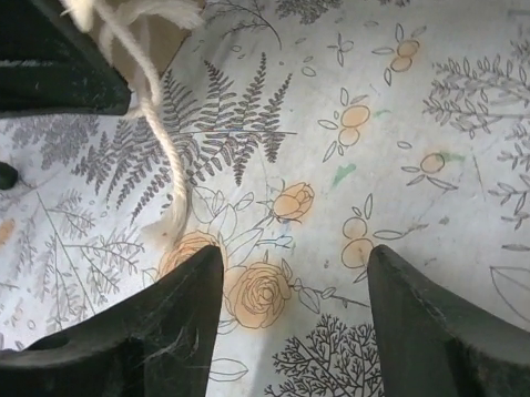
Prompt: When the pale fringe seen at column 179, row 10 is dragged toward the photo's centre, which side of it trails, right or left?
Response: left

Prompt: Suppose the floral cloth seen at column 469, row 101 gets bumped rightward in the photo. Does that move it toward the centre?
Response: no

